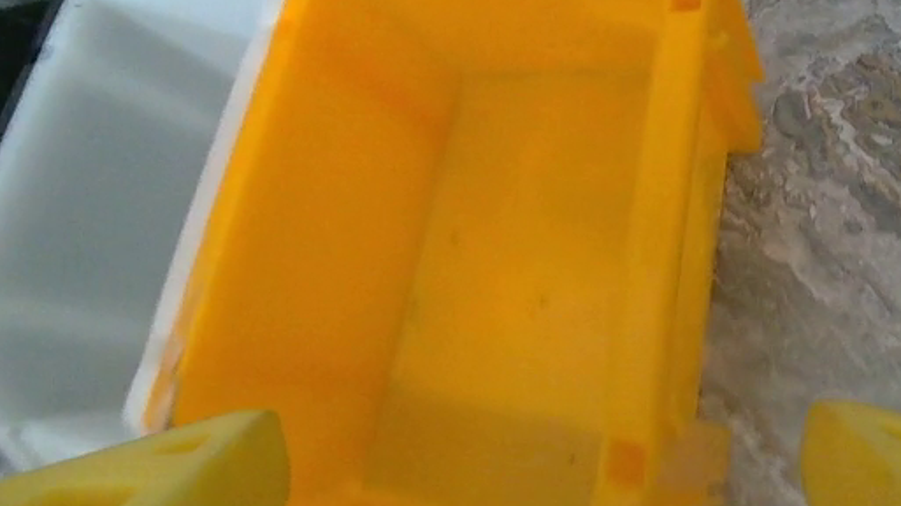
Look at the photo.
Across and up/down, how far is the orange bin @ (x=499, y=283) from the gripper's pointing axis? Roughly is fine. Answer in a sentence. Move 1cm to the left and 5cm down.
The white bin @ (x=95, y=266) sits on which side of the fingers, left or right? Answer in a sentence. I'm going with left.
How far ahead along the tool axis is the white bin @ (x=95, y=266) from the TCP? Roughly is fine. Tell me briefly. Approximately 15cm.
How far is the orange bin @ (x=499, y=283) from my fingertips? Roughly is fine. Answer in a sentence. It measures 13cm.
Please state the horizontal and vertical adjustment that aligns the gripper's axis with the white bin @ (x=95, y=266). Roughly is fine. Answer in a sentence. The gripper should go 17cm to the left and 7cm down.
